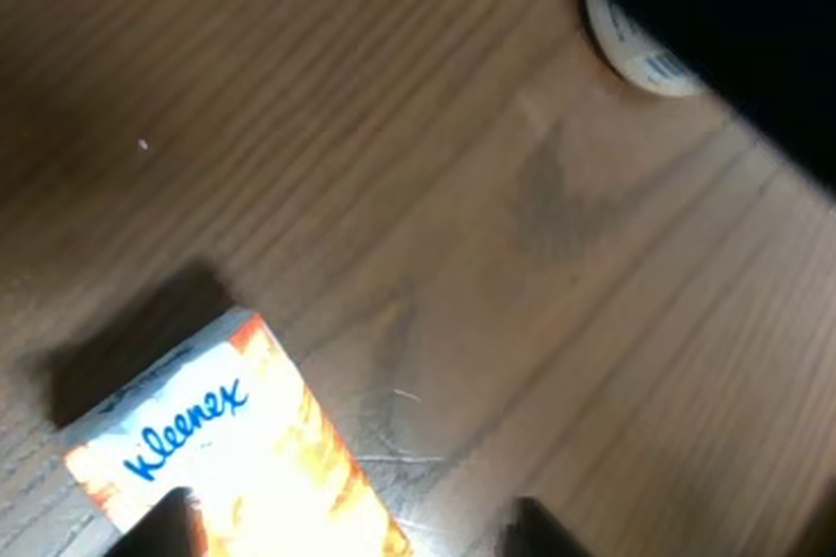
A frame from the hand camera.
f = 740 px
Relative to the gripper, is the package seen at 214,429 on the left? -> Yep
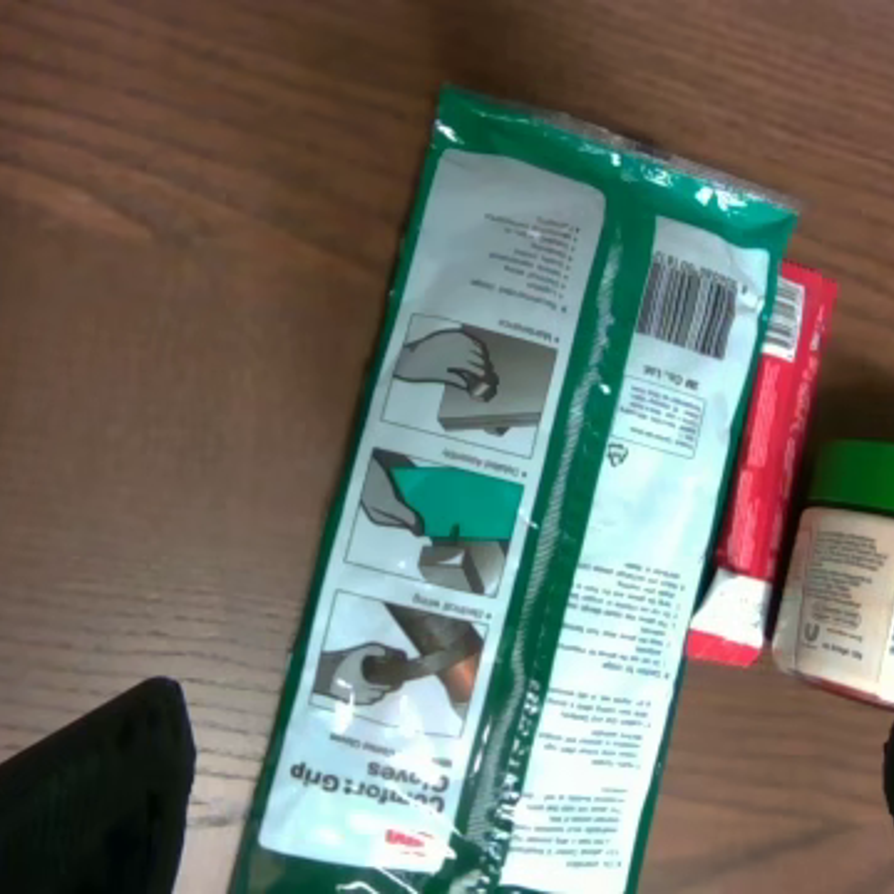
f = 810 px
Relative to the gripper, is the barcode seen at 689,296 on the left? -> Nope
